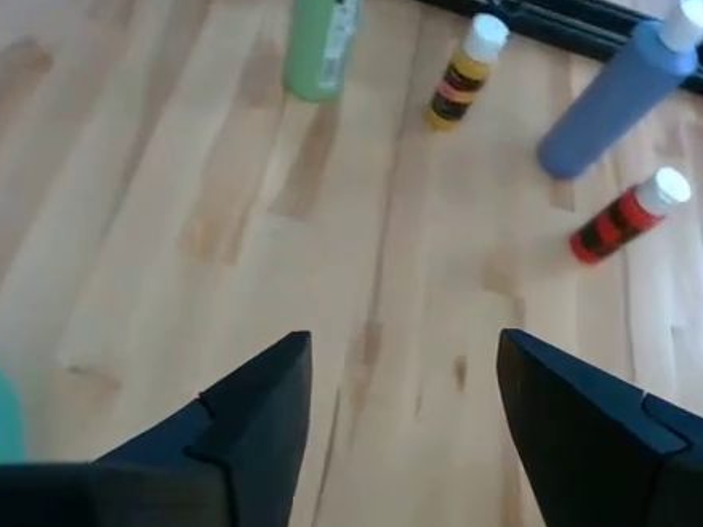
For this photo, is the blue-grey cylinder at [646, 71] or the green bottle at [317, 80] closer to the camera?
That would be the blue-grey cylinder.

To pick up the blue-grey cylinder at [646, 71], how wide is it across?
47 millimeters or so.

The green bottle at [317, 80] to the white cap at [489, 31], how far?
Roughly 137 millimeters in a straight line.

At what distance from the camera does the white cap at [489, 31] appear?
It's 377 millimeters away.

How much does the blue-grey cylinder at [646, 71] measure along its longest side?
Around 138 millimeters long.

